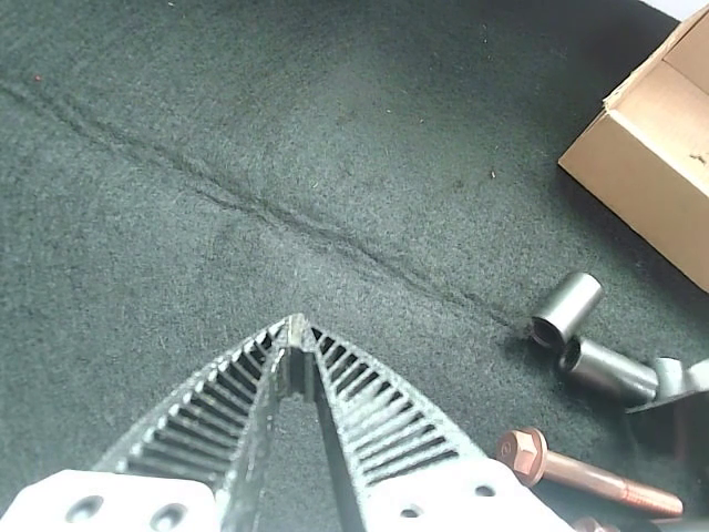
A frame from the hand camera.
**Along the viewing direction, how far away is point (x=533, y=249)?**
approx. 30.8 centimeters

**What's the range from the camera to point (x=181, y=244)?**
approx. 27.7 centimeters

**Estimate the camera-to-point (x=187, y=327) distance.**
approx. 25.7 centimeters

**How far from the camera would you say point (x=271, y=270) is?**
approx. 27.9 centimeters

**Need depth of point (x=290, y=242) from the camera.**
approx. 28.7 centimeters

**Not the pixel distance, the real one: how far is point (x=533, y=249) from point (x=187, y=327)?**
approx. 20.6 centimeters

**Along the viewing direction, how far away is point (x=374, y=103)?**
approx. 34.6 centimeters

